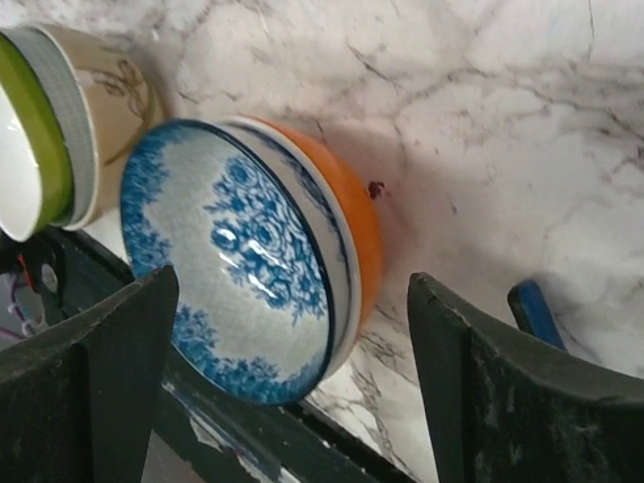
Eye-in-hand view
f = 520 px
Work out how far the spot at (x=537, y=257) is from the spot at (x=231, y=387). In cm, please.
13.5cm
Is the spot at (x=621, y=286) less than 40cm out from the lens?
yes
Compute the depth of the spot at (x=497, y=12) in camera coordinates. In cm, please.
17.7cm
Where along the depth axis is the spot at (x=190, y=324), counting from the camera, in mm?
243mm
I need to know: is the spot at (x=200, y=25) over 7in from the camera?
yes
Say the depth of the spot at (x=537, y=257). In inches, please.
7.6in
